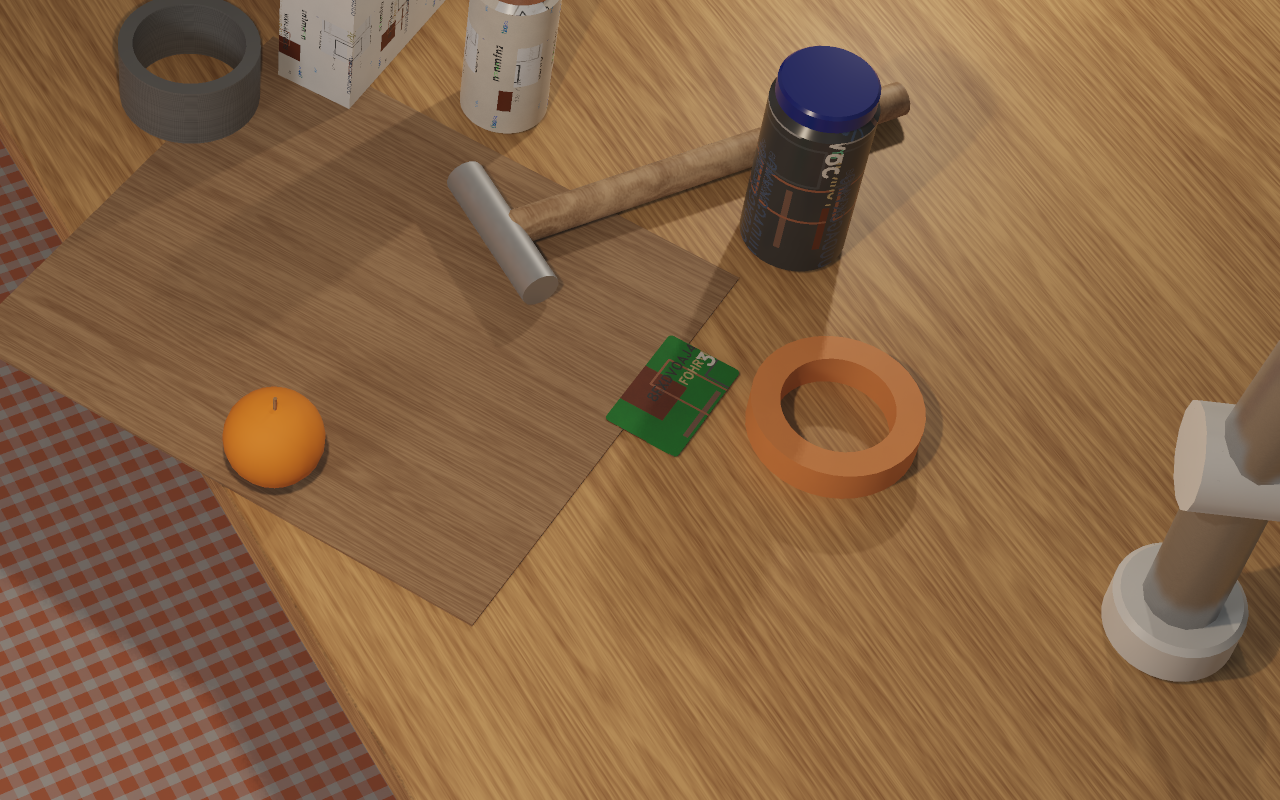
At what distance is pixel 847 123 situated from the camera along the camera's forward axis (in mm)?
1712

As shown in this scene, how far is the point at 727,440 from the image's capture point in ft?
5.678

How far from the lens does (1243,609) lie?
5.429 ft

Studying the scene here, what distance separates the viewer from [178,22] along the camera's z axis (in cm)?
185.3

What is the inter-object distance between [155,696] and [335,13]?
738 mm

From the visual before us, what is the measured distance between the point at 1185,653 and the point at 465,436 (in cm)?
46.6

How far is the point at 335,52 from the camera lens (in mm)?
1830

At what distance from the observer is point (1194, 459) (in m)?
1.534

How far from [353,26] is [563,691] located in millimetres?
492

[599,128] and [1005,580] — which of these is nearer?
[1005,580]

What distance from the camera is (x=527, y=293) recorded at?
176.4 centimetres

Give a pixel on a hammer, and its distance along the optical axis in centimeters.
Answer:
[601,199], 181.2 centimeters

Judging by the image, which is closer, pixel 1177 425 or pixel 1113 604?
pixel 1113 604

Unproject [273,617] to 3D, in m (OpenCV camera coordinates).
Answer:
(-0.321, 0.190, 2.354)

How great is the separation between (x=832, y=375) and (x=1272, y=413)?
1.239 ft

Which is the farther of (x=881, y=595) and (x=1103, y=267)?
(x=1103, y=267)

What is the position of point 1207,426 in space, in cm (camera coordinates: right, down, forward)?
(32.0, 1.5, 151.8)

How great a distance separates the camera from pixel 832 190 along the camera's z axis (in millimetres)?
1758
